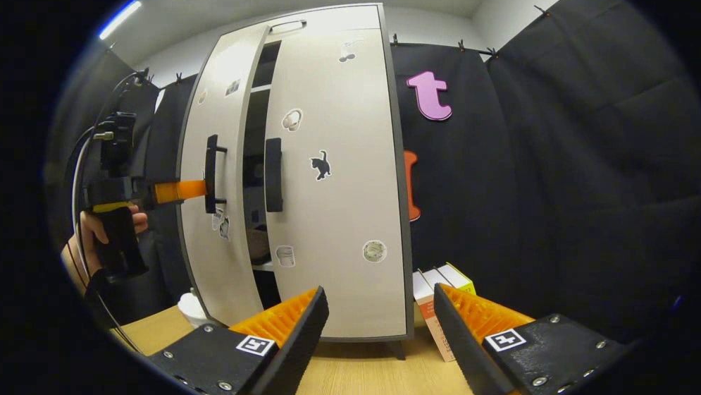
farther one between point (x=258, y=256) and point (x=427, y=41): point (x=427, y=41)
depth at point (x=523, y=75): 67.6 centimeters
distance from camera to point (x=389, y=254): 41.1 centimeters
